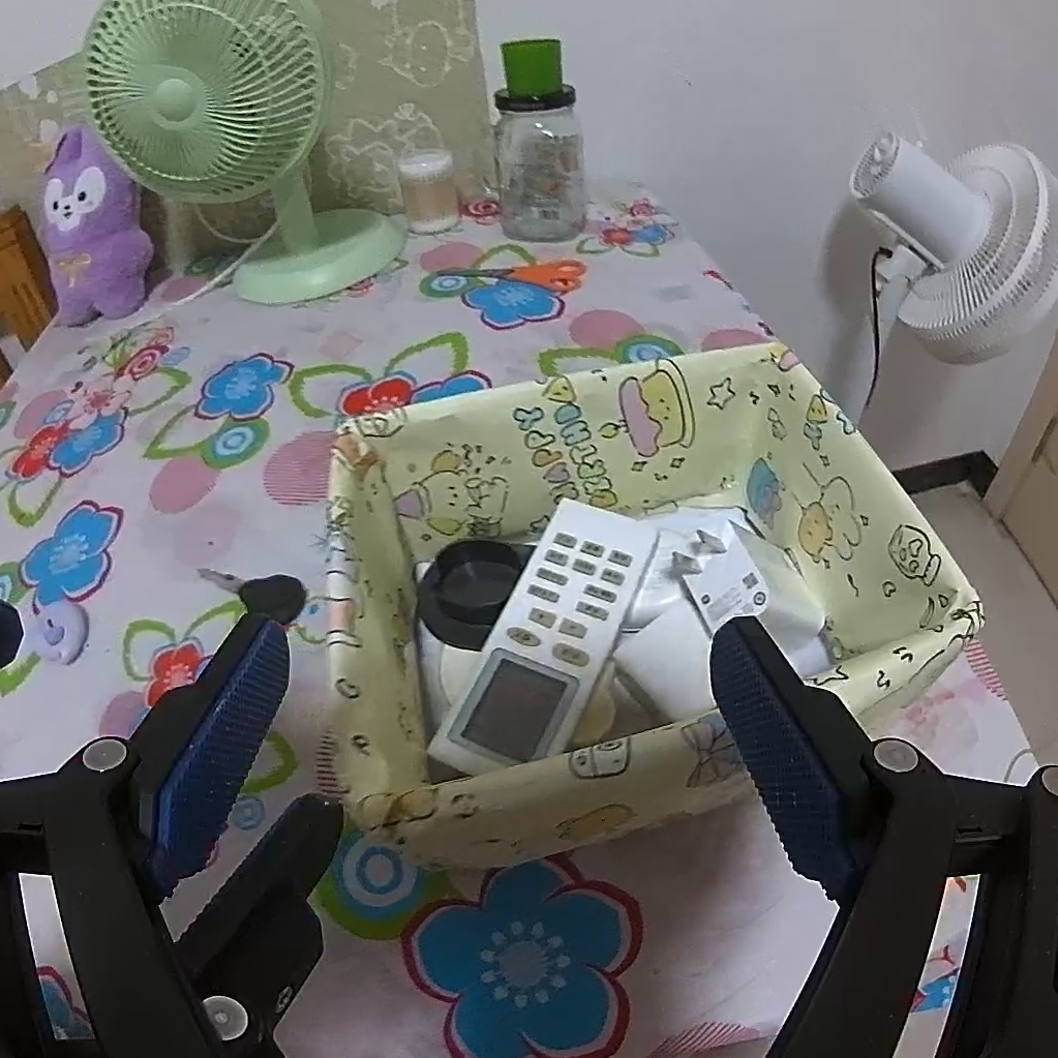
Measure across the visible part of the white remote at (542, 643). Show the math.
Actual size ≈ 4.4 cm
Edge pixels: (498, 619), (600, 675)
Apparent size = √((600 − 498)² + (675 − 619)²) = 116 px
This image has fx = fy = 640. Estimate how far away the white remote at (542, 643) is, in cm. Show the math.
Depth = focal length × actual size ÷ apparent size = 640 × 4.4 ÷ 116 = 24.3 cm
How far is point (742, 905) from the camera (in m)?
0.179
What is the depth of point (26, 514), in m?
0.371
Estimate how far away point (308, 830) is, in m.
0.088
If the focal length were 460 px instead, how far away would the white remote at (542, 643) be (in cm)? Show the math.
Depth = focal length × actual size ÷ apparent size = 460 × 4.4 ÷ 116 = 17.4 cm
